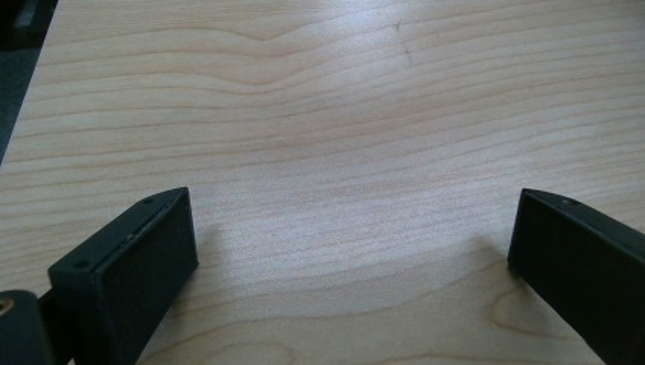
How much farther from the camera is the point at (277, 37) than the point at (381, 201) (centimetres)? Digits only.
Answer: 3.5
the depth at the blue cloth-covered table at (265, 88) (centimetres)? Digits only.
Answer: Not found
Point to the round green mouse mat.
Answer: Not in this picture
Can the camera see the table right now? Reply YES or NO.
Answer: YES
